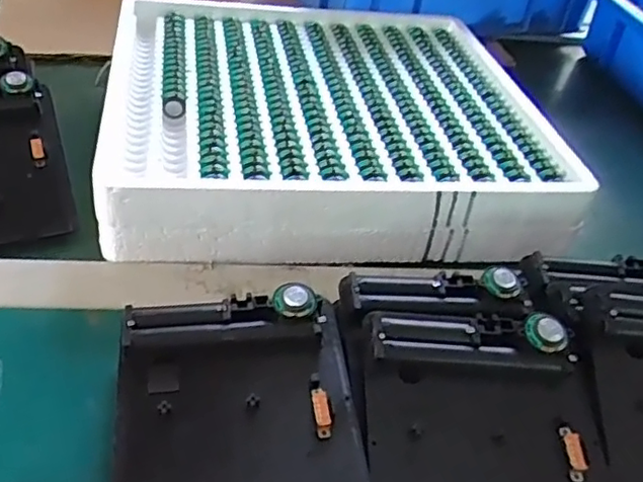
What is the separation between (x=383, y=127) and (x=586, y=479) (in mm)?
258

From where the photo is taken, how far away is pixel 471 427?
30.8 cm

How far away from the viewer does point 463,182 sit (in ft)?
1.372

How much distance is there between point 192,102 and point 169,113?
19 mm

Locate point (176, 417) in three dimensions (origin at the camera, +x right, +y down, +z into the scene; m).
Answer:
(-0.067, 0.082, 0.295)

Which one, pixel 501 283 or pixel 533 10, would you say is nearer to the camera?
pixel 501 283

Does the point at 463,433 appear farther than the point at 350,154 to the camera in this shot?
No

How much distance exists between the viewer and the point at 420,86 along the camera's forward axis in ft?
1.701

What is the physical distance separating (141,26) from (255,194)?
0.266 metres

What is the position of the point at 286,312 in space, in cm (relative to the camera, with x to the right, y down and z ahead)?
(-1.8, 3.5, 31.9)

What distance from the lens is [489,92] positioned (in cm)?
52.9

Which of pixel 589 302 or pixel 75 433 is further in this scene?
pixel 589 302

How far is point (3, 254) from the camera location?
1.236ft

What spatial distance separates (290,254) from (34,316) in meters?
0.155

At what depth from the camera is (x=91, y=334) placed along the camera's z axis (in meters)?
0.338

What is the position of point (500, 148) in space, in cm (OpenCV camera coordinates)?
(12.8, -6.7, 46.0)

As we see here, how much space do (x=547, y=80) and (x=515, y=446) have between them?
25.34 inches

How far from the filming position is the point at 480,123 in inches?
19.11

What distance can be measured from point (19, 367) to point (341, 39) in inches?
15.40

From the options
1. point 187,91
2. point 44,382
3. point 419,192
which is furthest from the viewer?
point 187,91

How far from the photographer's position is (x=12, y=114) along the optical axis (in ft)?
1.406

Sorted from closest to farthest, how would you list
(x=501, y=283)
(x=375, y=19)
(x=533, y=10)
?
(x=501, y=283)
(x=375, y=19)
(x=533, y=10)

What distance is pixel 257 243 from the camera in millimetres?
397
